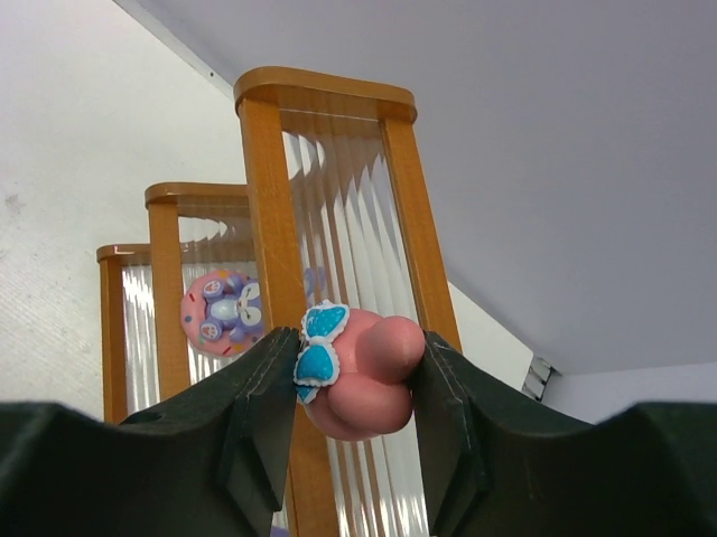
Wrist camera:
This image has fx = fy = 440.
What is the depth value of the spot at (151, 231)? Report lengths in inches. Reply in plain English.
The estimated depth of the spot at (151, 231) from the camera is 12.6 in.

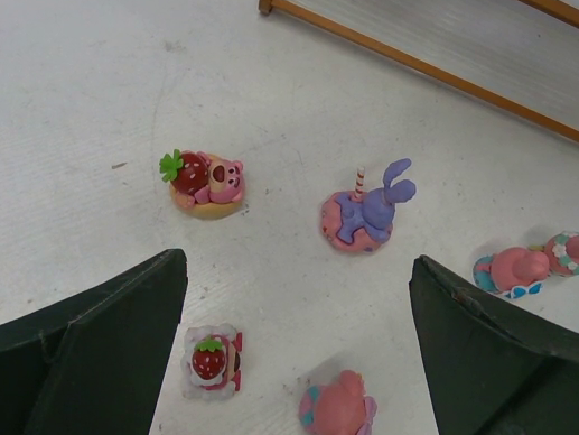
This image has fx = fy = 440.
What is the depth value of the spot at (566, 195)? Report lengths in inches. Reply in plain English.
The estimated depth of the spot at (566, 195) from the camera is 17.8 in.

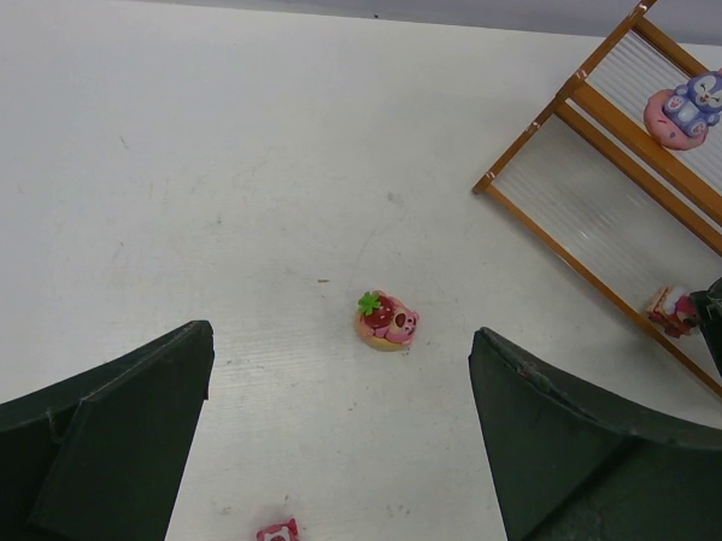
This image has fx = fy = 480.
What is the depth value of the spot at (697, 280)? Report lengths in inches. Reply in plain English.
The estimated depth of the spot at (697, 280) from the camera is 23.1 in.

